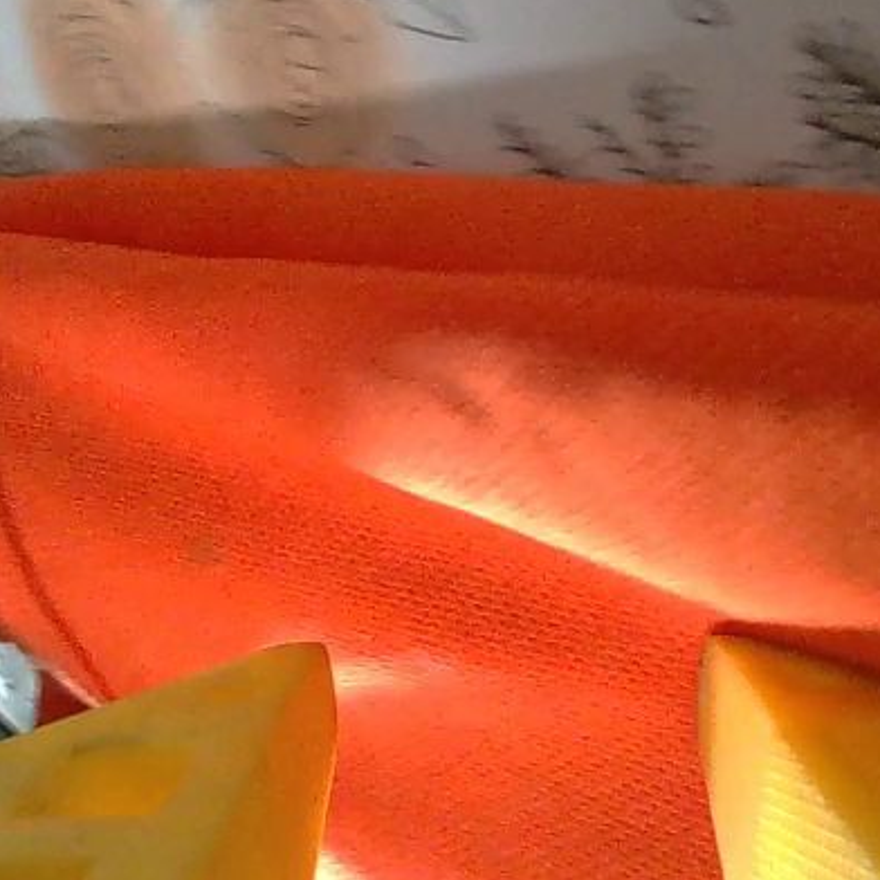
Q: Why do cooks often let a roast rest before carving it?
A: Resting helps the meat hold on to its juices, so less runs out when it is cut.
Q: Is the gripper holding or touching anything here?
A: The gripper's open fingers are right up against the fabric, but it's not clear that they are gripping it.
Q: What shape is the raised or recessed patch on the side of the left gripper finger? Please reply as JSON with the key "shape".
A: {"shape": "four-sided"}
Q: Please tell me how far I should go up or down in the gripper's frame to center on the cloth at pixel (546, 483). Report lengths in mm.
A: up by 23
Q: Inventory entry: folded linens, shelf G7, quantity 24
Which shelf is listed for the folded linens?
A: The folded linens are listed on shelf G7.
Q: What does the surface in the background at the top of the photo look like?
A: It is a pale, whitish-grey surface with dark marks and a couple of blurry tan patches.
